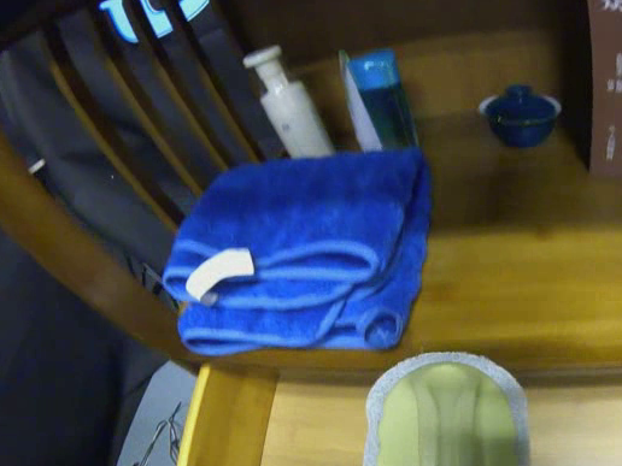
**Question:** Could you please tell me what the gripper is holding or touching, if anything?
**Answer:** Nothing, as far as can be seen

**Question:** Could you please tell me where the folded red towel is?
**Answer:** The folded towel is actually blue, and it lies near the front edge of the wooden surface, in front of the bottles.

**Question:** Range to the dark blue lidded cup @ (522, 114)? Tell me briefly.
**Answer:** It's about 30.2 cm away.

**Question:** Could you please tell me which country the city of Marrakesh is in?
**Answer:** Morocco

**Question:** I need to know if the wooden countertop @ (611, 287) is closer than 9 cm to the camera. Reply YES or NO.
**Answer:** NO.

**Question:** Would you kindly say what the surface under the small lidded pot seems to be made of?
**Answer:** It seems to be made of wood with a glossy finish.

